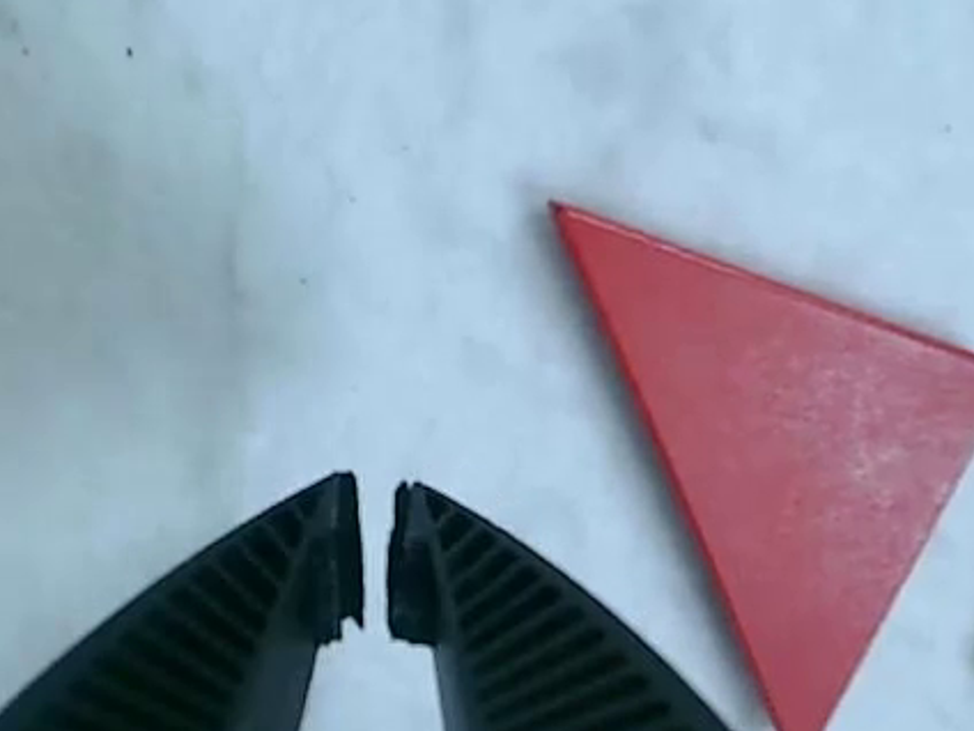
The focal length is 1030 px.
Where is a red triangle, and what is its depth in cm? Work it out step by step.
Pixel: (816, 428)
Edges: (675, 484), (972, 354)
Size in pixels = sqrt((972 - 675)^2 + (484 - 354)^2) = 324 px
Actual size ≈ 4.3 cm
Distance = focal length * actual size / size in pixels = 1030 * 4.3 / 324 = 13.7 cm
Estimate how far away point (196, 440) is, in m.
0.154
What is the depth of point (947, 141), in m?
0.142
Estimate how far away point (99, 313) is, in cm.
14.9
